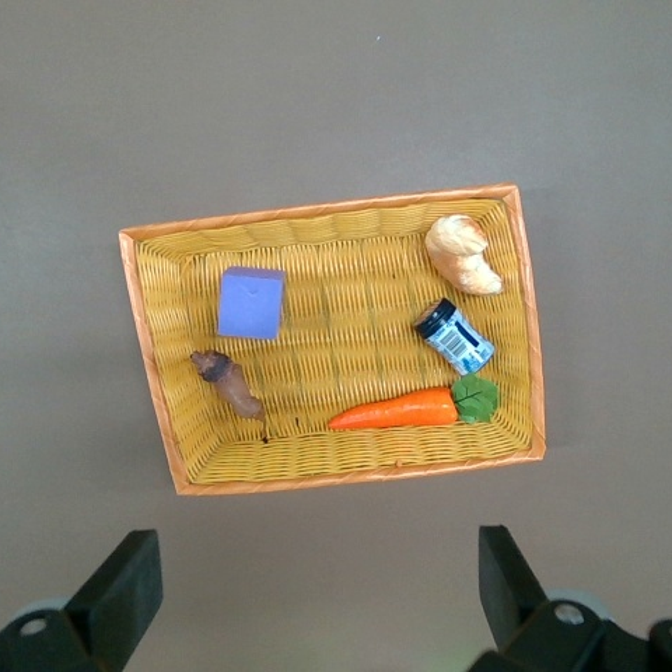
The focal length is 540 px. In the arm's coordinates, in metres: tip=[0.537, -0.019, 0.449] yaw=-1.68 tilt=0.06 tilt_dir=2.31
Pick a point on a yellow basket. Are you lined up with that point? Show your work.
Yellow basket: pixel (151, 352)
Going straight down, the gripper lands at: (358, 328)
Error right in the image ≈ -0.205 m
Error up in the image ≈ -0.012 m
Image right, in the arm's axes = (cos(yaw), sin(yaw)) = (cos(-1.68), sin(-1.68)) = (-0.109, -0.994)
Image up, in the arm's axes = (-sin(yaw), cos(yaw)) = (0.994, -0.109)
Move = error right × image right + error up × image up = -0.205 × (-0.109, -0.994) + (-0.012) × (0.994, -0.109) = (0.010, 0.205) m
Goal = tip + move = (0.537, -0.019) + (0.010, 0.205) = (0.547, 0.186) m
Length of the move = √(0.010² + 0.205²) = 0.205 m
Lined up (within 0.02 m)? 0.205 ≥ 0.02, so no
